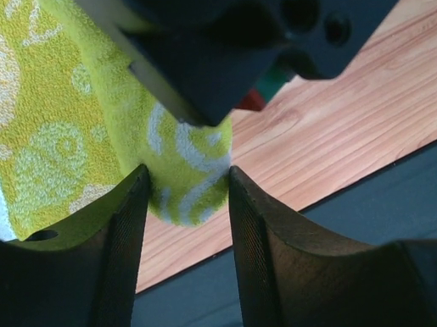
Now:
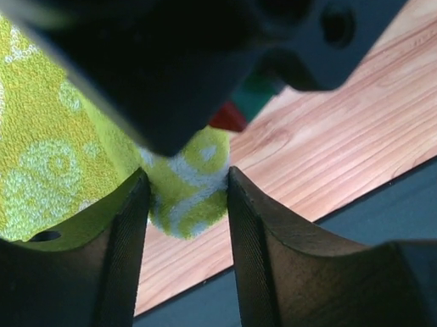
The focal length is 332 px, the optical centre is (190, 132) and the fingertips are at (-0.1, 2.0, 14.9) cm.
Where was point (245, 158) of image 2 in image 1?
[256, 137]
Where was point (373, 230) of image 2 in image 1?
[377, 208]
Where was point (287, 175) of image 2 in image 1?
[295, 154]
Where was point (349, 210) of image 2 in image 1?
[354, 189]
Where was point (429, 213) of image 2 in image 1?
[431, 194]
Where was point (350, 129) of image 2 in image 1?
[358, 110]
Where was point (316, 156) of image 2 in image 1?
[324, 136]
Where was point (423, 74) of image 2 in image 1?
[431, 58]
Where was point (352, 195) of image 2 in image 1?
[358, 174]
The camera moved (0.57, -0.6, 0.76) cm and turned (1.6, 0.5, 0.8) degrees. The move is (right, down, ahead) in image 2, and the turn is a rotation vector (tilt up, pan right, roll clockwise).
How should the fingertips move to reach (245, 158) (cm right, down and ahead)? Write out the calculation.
Same point in image 1: (256, 137)
Lens distortion: small
With the camera's turn undone = (256, 137) rotated by (-1.6, -0.5, -0.8) degrees = (253, 145)
Shift in y = 145 − 158 = -13 px
Pixels from centre = 145 − 132 = 13 px
Depth = (focal length × move down − pixels from centre × move ahead) ÷ shift = (332 × (-0.6) − 13 × 0.76) ÷ (-13) = (-199.2 − 9.88) ÷ (-13) = -209.08 ÷ (-13) = 16.1 cm
Right of the camera = (x − centre x) × depth ÷ focal length = (245 − 190) × 16.1 ÷ 332 = 2.7 cm
Down from the camera = (y − centre y) × depth ÷ focal length = (158 − 132) × 16.1 ÷ 332 = 1.3 cm
Offset = (right, down, depth) − fingertips = (2.7, 1.3, 16.1) − (-0.1, 2.0, 14.9) = (2.8, -0.7, 1.2) cm
Would the fingertips close on that exact spot? maybe
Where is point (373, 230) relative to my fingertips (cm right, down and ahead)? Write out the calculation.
Same point in image 1: (377, 208)
Lens distortion: small
With the camera's turn undone = (377, 208) rotated by (-1.6, -0.5, -0.8) degrees = (376, 215)
Shift in y = 215 − 230 = -15 px
Pixels from centre = 215 − 132 = 83 px
Depth = (focal length × move down − pixels from centre × move ahead) ÷ shift = (332 × (-0.6) − 83 × 0.76) ÷ (-15) = (-199.2 − 63.08) ÷ (-15) = -262.28 ÷ (-15) = 17.5 cm
Right of the camera ≈ 9.8 cm
Down from the camera ≈ 5.2 cm
Offset = (right, down, depth) − fingertips = (9.8, 5.2, 17.5) − (-0.1, 2.0, 14.9) = (9.9, 3.2, 2.6) cm
Would the fingertips close on that exact spot? no
